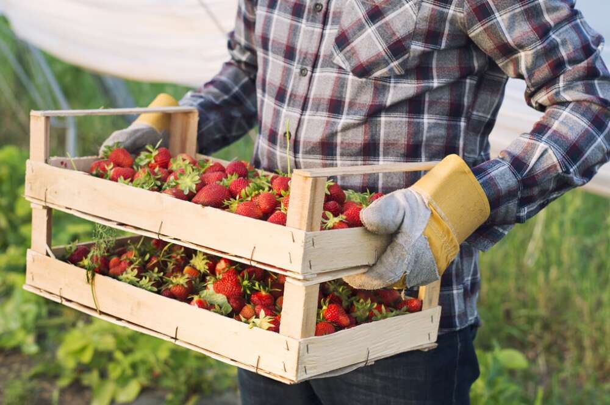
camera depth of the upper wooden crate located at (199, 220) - 1.25 m
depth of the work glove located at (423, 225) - 1.20 m
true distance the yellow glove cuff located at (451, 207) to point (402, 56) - 0.21 m
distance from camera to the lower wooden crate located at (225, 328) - 1.25 m
